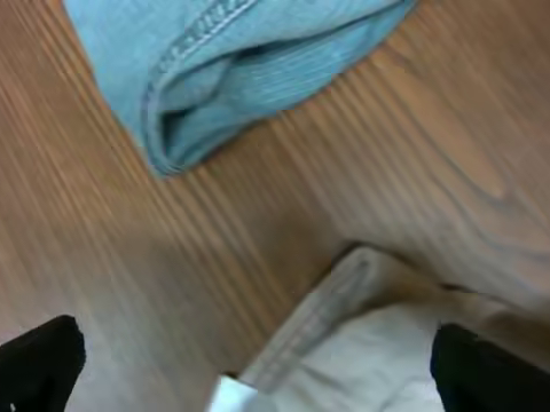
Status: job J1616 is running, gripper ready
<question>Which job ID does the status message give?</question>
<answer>J1616</answer>
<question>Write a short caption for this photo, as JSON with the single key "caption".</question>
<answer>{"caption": "Blue denim and beige fabric on a wood-grain surface"}</answer>
<question>How far would I have to move to get from the spot at (x=274, y=334) to the spot at (x=40, y=371) in a straight line (centimeters)? Roughly is fine.</question>
<answer>roughly 13 cm</answer>
<question>What is the Euclidean distance between the spot at (x=85, y=102) and the point at pixel (x=309, y=315) (centimeters)? Roughly is fine.</question>
<answer>roughly 17 cm</answer>
<question>Give the depth of the point at pixel (x=309, y=315) relative to the camera. Measure in centimeters. Roughly is fine.</question>
<answer>roughly 19 cm</answer>
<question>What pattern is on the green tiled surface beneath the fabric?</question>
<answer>The surface isn't green tile; it is brown with a wood grain.</answer>
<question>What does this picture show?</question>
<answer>Two pieces of fabric, one light blue denim and one beige, lie on a brown wood-grain surface, with black gripper tips at the lower corners.</answer>
